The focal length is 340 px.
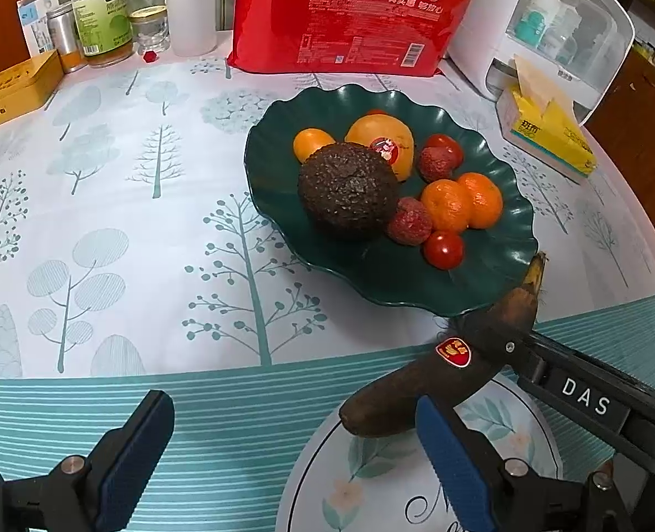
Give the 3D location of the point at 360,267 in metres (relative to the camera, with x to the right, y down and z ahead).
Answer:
(0.021, 0.001, 0.211)

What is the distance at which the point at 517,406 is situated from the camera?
0.633ft

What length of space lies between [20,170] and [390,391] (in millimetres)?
367

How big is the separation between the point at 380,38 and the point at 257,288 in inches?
12.98

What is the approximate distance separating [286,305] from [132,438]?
133mm

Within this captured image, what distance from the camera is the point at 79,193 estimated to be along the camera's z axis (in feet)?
0.713

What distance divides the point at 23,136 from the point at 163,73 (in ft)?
0.599

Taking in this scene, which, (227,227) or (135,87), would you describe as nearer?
(227,227)

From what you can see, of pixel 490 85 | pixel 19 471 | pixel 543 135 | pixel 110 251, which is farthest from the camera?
pixel 490 85

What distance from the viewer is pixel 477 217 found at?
0.791ft

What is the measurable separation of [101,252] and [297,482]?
0.625ft

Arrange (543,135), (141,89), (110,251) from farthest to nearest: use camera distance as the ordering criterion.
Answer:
(543,135)
(141,89)
(110,251)

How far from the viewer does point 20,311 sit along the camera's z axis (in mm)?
159

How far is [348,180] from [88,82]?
38.8 cm

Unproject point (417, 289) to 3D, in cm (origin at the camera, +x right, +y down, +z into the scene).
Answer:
(5.6, 1.4, 20.7)

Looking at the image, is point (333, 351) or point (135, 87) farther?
point (135, 87)

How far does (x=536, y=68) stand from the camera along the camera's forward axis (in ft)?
1.113

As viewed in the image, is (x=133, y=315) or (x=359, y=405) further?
(x=133, y=315)

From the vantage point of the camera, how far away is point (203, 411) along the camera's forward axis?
6.24 inches

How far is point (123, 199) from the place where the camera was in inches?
8.68

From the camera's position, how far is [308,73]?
0.360m

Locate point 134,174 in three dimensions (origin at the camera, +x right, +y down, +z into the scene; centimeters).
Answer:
(-15.1, -7.8, 23.5)

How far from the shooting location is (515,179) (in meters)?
0.279
